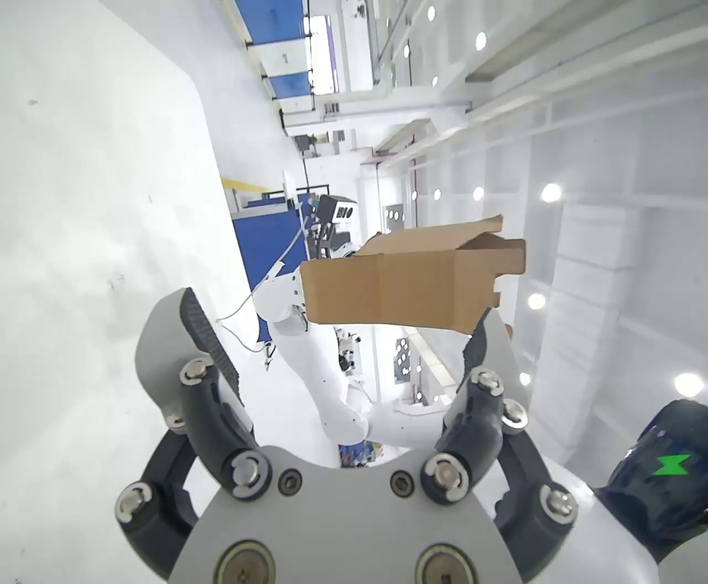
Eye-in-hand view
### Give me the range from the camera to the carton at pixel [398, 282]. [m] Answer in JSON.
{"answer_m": 0.27}

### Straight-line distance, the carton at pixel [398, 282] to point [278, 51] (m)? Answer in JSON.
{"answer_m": 5.43}

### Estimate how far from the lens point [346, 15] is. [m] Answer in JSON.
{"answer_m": 5.12}

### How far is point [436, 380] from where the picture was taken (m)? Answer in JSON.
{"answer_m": 7.16}

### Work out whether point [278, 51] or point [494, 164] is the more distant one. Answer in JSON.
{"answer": "point [494, 164]"}

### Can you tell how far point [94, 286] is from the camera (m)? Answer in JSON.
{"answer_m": 0.24}

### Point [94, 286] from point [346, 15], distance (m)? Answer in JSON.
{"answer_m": 7.65}

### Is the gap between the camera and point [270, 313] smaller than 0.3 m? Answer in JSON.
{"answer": false}

